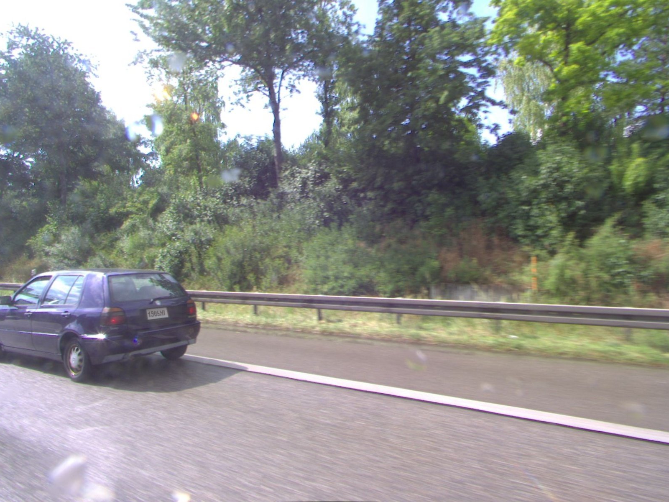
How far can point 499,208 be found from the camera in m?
13.3

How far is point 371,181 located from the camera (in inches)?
638

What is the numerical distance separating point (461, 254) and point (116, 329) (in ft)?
32.9

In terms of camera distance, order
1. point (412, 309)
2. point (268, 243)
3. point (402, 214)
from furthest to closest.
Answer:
point (268, 243)
point (402, 214)
point (412, 309)

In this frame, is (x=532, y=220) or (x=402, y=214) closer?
(x=532, y=220)

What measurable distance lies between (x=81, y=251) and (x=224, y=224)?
9.35 m

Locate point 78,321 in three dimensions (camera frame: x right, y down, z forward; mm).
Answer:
(-3270, 871, 5197)

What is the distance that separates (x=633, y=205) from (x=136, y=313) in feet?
38.9

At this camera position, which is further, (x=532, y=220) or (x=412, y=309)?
(x=532, y=220)

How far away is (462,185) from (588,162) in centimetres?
478

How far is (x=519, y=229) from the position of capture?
461 inches

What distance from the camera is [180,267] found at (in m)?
16.8

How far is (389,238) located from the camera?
46.0ft

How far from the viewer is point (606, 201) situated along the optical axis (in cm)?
1094

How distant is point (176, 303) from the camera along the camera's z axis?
565 cm

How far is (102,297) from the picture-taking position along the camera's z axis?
514 cm

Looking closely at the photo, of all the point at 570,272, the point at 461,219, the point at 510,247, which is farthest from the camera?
the point at 461,219

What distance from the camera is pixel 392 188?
14.9m

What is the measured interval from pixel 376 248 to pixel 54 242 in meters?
22.4

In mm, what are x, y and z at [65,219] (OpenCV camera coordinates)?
(-18141, -2036, 27520)

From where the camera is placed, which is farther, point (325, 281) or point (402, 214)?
point (402, 214)

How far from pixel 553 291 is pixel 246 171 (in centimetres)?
1520

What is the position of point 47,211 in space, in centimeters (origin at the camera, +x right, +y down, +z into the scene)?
(-2112, -281, 3002)
